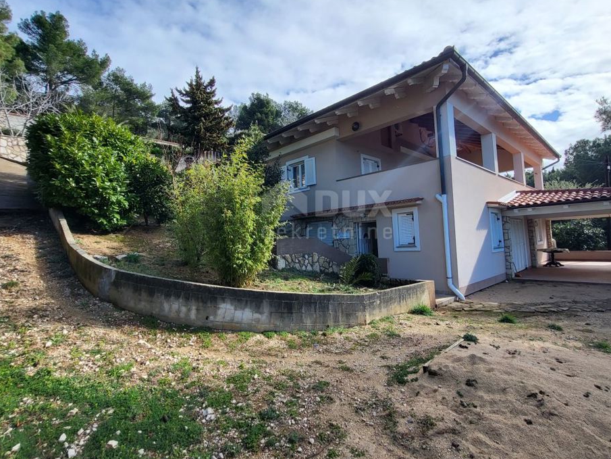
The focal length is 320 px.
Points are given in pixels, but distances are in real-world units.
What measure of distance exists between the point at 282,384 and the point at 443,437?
5.78ft

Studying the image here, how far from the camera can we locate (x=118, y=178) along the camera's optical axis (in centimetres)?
879

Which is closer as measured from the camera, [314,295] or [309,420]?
[309,420]

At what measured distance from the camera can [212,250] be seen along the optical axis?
6.39m

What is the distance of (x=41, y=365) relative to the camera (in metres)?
3.92

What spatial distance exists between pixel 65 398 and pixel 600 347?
7.11 metres

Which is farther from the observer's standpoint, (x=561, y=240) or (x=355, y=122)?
(x=561, y=240)

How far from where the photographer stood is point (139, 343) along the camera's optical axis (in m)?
4.68

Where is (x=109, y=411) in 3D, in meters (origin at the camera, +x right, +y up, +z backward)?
(-1.78, -1.65, -3.19)

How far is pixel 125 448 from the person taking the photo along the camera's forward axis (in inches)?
108

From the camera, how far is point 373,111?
35.2ft

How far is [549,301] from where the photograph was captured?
8240 mm

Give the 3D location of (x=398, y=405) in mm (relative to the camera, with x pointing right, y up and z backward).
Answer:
(982, -1793, -3354)

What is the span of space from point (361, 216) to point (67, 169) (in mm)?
8500

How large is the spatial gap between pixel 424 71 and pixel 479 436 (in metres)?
8.60

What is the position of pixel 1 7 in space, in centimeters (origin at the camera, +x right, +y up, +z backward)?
(-1664, 1235, -1804)

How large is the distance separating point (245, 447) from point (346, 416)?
992 mm

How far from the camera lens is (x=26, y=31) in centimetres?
2480

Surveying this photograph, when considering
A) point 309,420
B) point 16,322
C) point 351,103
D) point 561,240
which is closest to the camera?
point 309,420

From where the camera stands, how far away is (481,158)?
653 inches

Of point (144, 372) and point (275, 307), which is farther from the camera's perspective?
point (275, 307)

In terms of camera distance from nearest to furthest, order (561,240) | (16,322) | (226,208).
(16,322)
(226,208)
(561,240)

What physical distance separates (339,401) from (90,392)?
2.51 m
